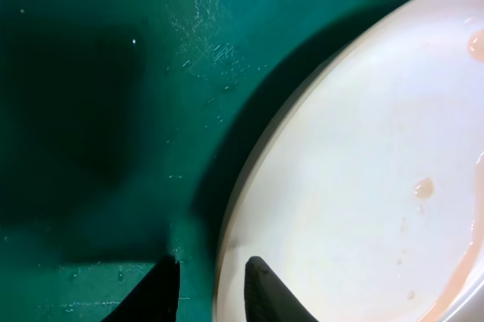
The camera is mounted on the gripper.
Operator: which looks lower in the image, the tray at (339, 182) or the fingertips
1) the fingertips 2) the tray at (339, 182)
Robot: 1)
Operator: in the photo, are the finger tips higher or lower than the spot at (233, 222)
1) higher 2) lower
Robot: 2)
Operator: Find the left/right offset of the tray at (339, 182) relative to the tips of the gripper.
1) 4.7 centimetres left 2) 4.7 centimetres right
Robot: 2)
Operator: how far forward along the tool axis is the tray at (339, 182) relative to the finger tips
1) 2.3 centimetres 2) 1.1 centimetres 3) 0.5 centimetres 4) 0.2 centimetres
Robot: 1)
